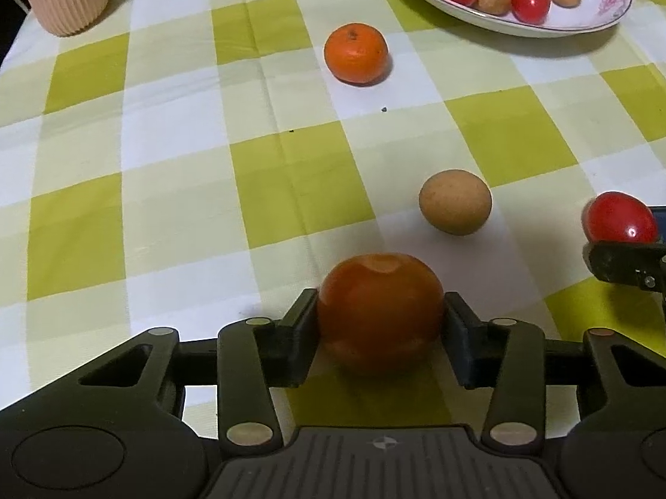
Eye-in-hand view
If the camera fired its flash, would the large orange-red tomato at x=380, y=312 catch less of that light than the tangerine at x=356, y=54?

No.

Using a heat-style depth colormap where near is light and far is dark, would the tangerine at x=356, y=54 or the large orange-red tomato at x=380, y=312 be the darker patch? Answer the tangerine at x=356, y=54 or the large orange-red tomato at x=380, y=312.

The tangerine.

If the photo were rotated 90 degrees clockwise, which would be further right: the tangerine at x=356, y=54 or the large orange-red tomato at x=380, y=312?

The tangerine.

